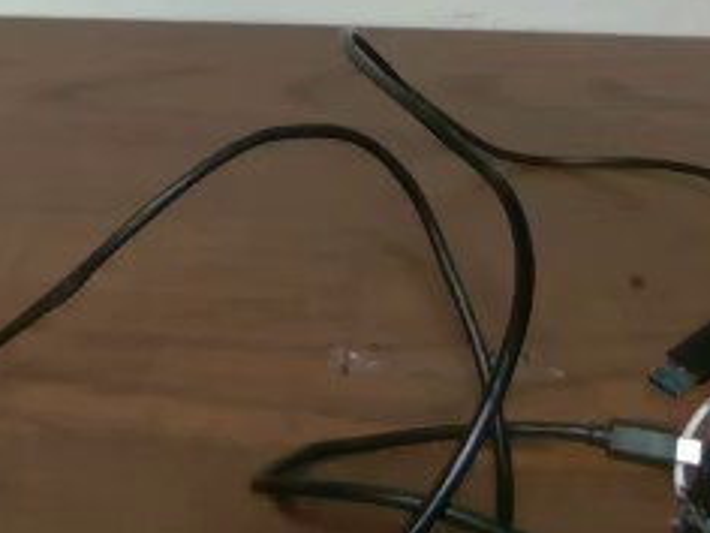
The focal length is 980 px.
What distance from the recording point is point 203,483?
30.8cm

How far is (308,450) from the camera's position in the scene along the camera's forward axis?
1.064ft

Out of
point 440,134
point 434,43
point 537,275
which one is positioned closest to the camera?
point 537,275

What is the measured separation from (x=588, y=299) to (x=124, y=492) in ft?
0.65

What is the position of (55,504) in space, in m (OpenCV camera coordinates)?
(-0.092, 0.073, 0.294)

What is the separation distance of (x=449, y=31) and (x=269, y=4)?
0.11 metres

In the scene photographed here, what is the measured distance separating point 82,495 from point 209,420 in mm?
51

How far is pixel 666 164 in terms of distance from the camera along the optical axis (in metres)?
0.50

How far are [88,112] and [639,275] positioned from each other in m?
0.27

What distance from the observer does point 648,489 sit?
0.33 metres

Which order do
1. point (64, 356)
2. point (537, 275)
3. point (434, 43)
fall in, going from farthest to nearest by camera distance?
point (434, 43)
point (537, 275)
point (64, 356)

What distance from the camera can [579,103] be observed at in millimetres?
543

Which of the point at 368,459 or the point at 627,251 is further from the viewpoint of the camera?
the point at 627,251

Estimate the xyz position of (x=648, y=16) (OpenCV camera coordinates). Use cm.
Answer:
(17.3, -15.2, 61.8)

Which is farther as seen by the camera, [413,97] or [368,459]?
[413,97]

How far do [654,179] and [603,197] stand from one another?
0.03 meters

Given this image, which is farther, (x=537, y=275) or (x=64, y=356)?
(x=537, y=275)

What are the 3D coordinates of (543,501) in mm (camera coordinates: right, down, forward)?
(55, 71, 320)

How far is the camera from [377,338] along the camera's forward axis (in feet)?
1.23

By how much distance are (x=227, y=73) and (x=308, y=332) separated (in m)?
0.22

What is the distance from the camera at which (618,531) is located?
0.31 m

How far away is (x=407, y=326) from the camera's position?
0.38 m

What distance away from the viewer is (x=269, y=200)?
0.44 meters
